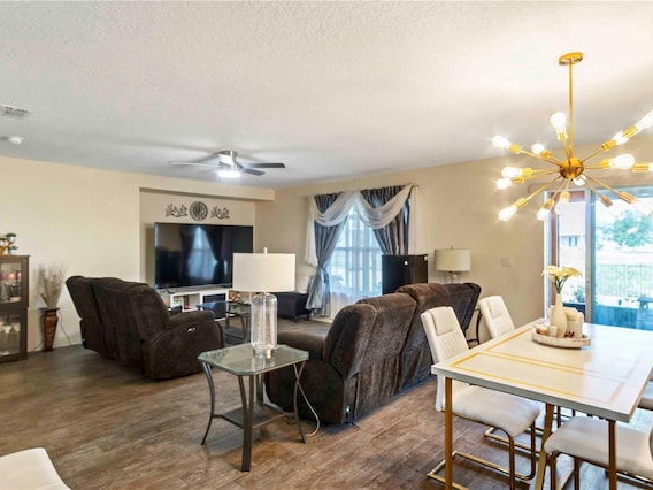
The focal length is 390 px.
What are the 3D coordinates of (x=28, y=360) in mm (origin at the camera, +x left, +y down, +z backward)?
(3602, 1395, -4670)

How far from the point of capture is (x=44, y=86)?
274cm

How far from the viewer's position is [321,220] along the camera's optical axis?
6836 mm

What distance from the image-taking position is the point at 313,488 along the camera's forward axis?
7.33 feet

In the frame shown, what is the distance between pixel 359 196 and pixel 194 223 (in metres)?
3.03

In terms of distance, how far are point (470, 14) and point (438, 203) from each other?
12.5 feet

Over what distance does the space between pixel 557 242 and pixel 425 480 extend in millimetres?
3657

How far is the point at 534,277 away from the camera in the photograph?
4.68m

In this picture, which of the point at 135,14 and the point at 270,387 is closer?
the point at 135,14

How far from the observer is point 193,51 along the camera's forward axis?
2250 millimetres

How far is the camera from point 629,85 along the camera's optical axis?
274 cm

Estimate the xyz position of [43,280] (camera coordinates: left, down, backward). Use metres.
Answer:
(3.78, 0.47, -5.15)

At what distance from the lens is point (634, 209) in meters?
4.09

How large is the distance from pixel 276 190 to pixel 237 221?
3.40ft

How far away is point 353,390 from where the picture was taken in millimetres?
2946

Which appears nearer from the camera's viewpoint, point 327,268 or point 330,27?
point 330,27

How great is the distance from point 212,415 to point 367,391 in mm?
1190

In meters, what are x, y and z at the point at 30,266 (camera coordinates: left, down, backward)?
(3.87, 0.28, -5.06)

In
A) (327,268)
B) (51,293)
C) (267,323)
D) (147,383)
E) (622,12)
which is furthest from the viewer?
(327,268)

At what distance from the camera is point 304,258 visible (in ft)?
24.1

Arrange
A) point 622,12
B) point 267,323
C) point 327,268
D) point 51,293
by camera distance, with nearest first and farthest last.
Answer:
point 622,12 < point 267,323 < point 51,293 < point 327,268

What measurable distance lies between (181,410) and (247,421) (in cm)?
114
